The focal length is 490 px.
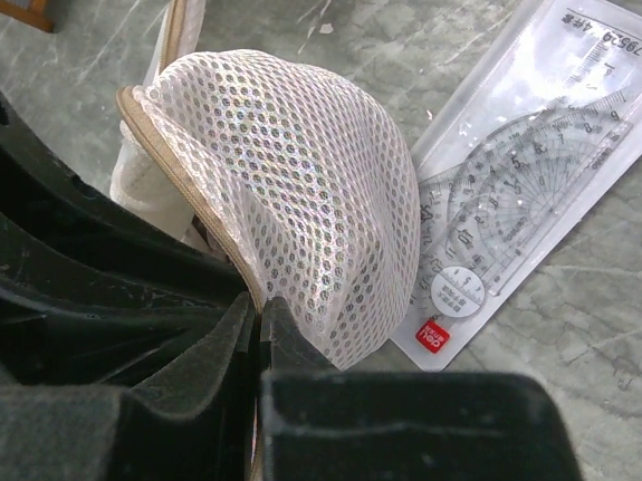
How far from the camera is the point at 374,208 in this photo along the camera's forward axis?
184mm

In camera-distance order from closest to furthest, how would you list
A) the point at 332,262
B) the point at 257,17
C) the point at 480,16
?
the point at 332,262
the point at 480,16
the point at 257,17

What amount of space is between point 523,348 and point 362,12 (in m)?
0.195

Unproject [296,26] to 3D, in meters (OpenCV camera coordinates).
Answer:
(-0.015, -0.131, 0.295)

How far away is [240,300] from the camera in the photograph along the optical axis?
0.451ft

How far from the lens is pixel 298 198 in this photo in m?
0.161

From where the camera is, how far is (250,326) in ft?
0.375

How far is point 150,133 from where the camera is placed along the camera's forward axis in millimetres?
138

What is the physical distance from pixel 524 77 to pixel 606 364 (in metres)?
0.130

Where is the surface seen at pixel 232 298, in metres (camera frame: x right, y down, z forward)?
(-0.031, 0.020, 0.168)

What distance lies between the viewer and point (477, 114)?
23.8 cm

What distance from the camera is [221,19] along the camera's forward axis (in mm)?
327

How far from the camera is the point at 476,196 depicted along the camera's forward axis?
0.771 feet

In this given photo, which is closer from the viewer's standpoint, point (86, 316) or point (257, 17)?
point (86, 316)

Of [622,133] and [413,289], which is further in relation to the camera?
[413,289]

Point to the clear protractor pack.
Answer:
(527, 148)

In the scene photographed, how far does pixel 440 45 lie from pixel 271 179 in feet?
0.468

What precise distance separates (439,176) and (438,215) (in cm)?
1.9
